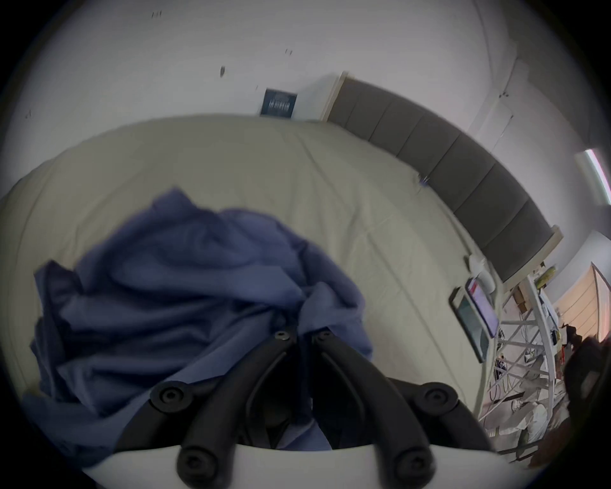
Who's farther from the camera here, point (209, 265) or point (246, 144)? Return JSON.
Answer:
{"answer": "point (246, 144)"}
What's the distance from my viewpoint to point (289, 161) in millimeters? Return JSON.
Answer:
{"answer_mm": 351}
point (248, 96) further than 400 millimeters from cam
Return JSON.
Answer:
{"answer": true}
How far does the camera sit from point (308, 266) in millimeters? Return JSON.
Answer:
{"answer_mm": 158}
What distance separates point (392, 363) from the camera in millimeters? Return JSON.
Answer:
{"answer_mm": 155}
Find the distance between point (289, 161) and point (246, 144). I need it in millimeters. Return JSON.
Answer:
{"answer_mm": 114}
For this image, determine the depth of point (303, 90). I need it in millimeters. Return JSON.
Answer:
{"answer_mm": 704}
